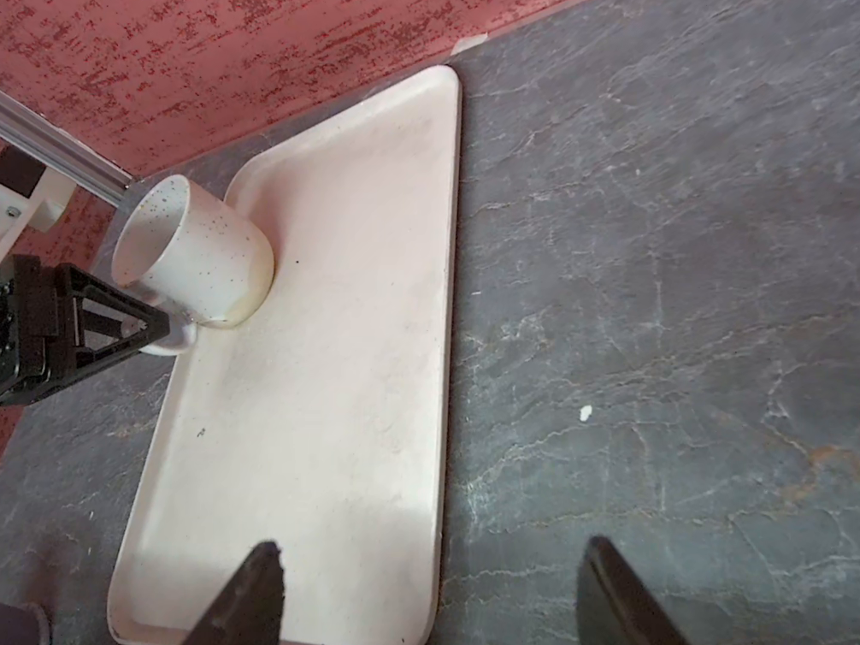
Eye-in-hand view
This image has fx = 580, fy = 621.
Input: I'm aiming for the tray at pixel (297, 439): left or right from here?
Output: Left.
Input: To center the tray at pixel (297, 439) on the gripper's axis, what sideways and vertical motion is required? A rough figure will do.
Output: 8cm left; 19cm down.
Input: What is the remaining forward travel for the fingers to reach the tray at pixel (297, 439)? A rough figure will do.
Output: Approximately 22cm.
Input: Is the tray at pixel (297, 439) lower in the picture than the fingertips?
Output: No.
